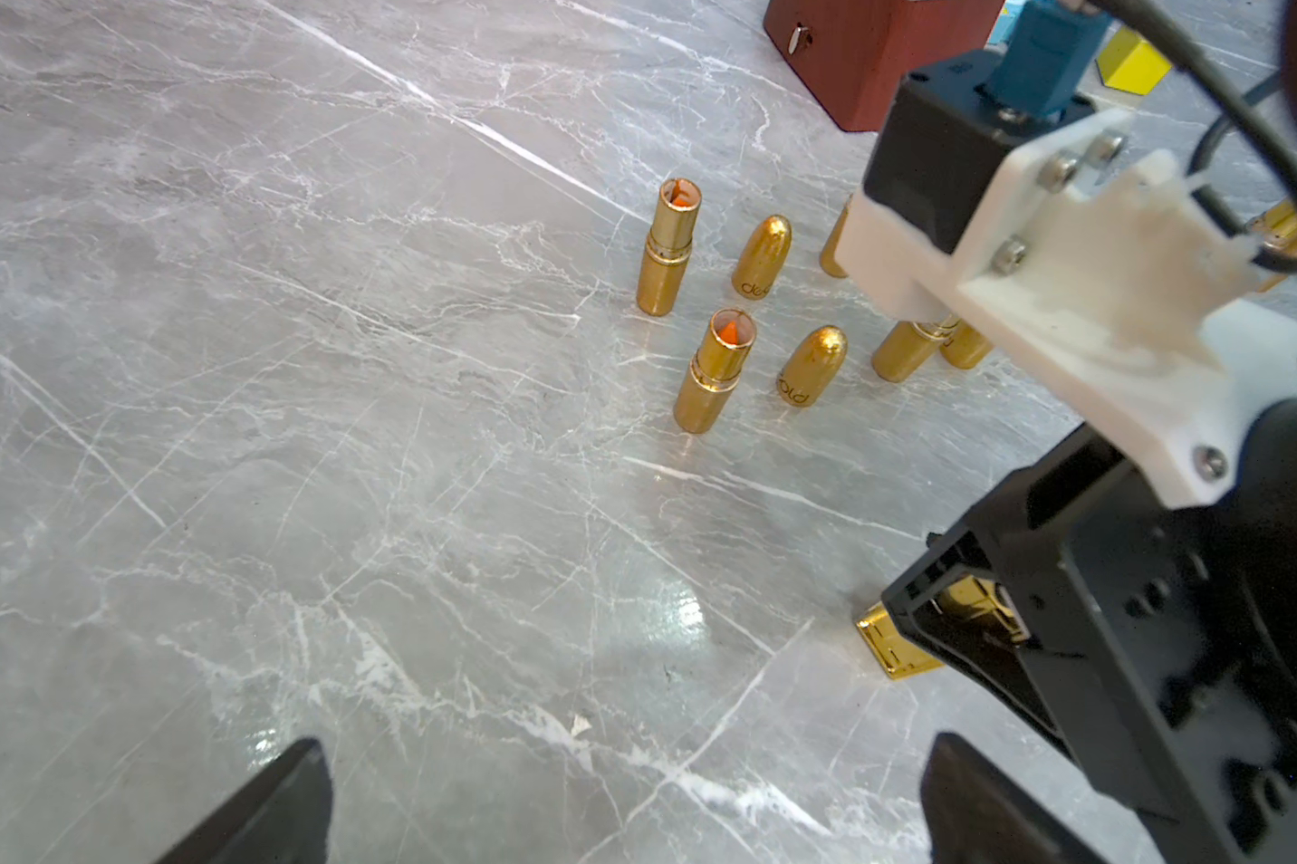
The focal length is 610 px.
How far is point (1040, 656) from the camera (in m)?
0.13
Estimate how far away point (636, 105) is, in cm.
33.7
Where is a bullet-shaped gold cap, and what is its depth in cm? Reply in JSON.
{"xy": [816, 360], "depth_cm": 24.0}
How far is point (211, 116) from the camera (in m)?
0.29
